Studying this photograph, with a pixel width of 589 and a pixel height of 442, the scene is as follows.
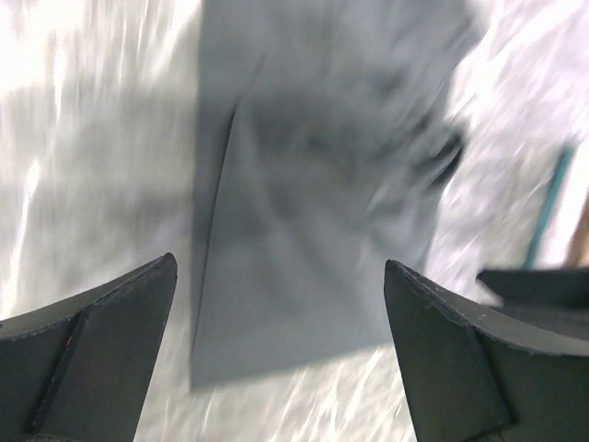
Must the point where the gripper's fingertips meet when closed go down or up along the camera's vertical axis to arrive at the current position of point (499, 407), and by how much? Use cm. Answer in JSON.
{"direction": "down", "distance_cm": 1.6}

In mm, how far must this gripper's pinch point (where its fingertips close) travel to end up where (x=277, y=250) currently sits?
96

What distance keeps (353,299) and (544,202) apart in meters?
0.32

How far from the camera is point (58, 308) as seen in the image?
0.297 feet

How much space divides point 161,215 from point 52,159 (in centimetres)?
5.6

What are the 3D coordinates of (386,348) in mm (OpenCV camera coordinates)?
(91, 121, 346)

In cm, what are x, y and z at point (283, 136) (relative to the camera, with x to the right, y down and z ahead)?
(-0.6, -5.4, 22.5)

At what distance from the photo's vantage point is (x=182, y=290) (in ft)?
0.71

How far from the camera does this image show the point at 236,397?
0.26m

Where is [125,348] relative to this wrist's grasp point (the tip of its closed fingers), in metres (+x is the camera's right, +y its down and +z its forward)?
(-0.044, 0.019, -0.044)

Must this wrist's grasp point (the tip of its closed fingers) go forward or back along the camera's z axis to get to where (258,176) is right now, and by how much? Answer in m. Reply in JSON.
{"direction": "forward", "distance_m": 0.073}

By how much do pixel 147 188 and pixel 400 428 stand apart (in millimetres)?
384

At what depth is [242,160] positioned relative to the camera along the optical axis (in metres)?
0.21

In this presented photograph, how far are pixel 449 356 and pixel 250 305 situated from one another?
0.569 feet

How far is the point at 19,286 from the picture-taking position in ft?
0.56

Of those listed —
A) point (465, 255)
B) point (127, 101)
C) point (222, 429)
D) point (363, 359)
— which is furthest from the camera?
point (465, 255)

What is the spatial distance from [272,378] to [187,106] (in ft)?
0.67

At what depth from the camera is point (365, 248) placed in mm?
292

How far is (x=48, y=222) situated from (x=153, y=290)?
8.3 cm

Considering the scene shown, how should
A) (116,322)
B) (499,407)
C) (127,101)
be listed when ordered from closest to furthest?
(499,407)
(116,322)
(127,101)

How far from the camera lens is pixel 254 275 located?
0.24m

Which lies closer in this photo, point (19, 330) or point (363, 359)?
point (19, 330)

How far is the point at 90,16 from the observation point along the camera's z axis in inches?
6.18

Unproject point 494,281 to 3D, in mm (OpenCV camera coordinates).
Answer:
(152, 44, 270)

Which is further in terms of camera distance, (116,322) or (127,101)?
(127,101)

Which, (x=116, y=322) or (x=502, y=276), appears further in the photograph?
(x=502, y=276)

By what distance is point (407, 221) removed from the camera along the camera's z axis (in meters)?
0.31
